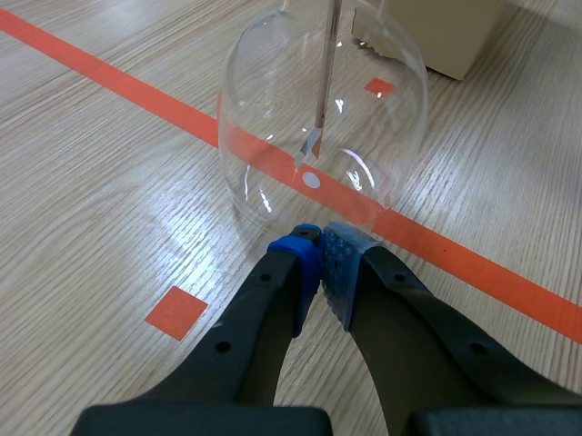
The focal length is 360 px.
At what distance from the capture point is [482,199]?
210 mm

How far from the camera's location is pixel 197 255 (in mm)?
177

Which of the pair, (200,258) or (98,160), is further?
(98,160)

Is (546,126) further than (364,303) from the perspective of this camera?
Yes

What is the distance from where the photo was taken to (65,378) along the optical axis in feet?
0.467

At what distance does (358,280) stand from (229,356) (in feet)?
0.184

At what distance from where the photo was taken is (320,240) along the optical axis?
139 mm

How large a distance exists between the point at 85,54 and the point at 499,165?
30.4 centimetres

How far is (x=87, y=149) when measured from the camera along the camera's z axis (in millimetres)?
212

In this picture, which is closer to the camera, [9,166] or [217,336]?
[217,336]

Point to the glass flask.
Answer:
[319,109]

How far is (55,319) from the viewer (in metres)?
0.155

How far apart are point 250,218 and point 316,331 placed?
0.224 feet

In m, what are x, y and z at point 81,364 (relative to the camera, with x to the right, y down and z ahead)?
(-0.088, 0.058, 0.146)

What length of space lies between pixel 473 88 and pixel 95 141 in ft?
0.886

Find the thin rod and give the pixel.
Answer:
(330, 64)

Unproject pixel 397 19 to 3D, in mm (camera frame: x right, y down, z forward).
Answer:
(79, -155, 267)

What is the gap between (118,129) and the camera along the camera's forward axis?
0.223 metres

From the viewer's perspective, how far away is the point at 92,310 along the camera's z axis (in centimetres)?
15.9
